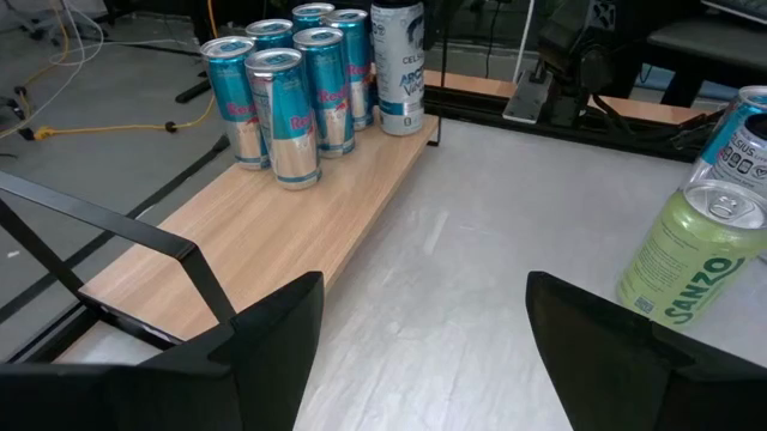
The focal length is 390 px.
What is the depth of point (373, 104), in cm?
50.9
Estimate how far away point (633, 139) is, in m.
0.528
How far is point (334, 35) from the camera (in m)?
0.390
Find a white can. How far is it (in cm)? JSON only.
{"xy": [398, 19], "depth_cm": 39.6}
